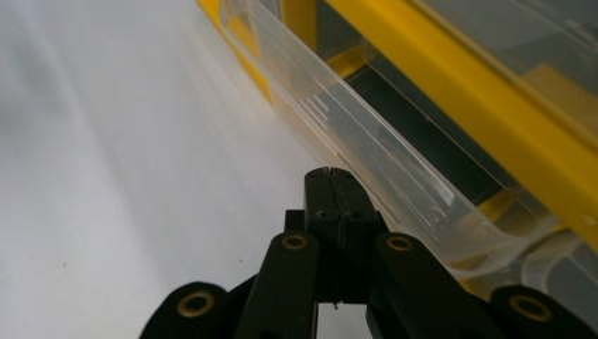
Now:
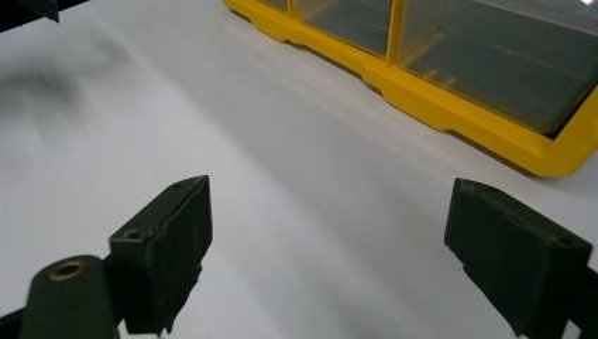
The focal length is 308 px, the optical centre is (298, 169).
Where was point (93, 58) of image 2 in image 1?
out of view
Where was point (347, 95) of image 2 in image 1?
hidden
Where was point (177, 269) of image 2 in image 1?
on the gripper
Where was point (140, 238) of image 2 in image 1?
on the gripper
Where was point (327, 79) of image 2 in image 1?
hidden
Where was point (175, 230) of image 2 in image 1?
on the gripper
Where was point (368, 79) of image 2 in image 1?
hidden
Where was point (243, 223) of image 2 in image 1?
out of view
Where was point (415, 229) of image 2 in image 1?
out of view
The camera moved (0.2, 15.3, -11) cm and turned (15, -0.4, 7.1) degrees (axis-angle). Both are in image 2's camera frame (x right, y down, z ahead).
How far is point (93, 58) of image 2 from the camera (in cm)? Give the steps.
Match in image 1: out of view, so can't triangulate
Depth by eye ≈ 36.2 cm
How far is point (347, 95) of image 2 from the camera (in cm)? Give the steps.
Match in image 1: hidden, so can't triangulate
Depth by eye ≈ 25.9 cm
